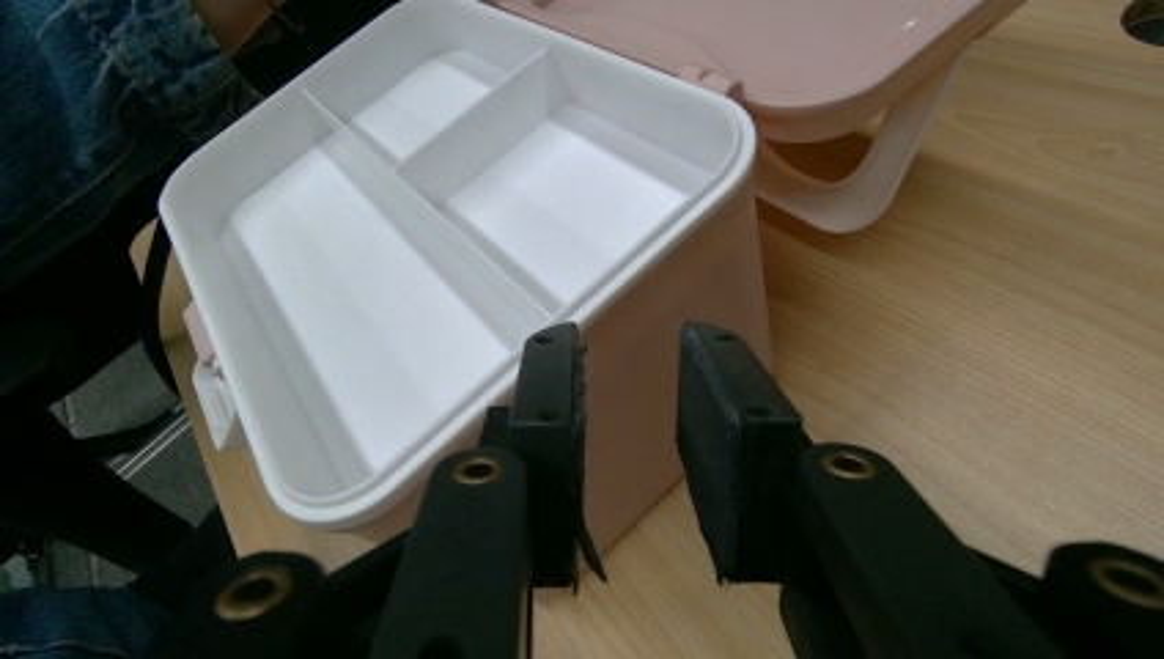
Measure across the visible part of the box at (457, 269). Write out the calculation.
Real size ≈ 20.6 cm
Opposite edges: (182, 260), (761, 281)
Size in pixels = √((761 - 182)² + (281 - 260)²) = 579 px
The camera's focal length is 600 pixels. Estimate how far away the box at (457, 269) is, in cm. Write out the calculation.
Depth = focal length × real size / size in pixels = 600 × 20.6 / 579 = 21.3 cm
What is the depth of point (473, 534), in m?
0.06
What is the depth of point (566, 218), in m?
0.20
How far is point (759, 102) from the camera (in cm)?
18.1
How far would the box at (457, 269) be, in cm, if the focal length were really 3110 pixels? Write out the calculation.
Depth = focal length × real size / size in pixels = 3110 × 20.6 / 579 = 110.6 cm
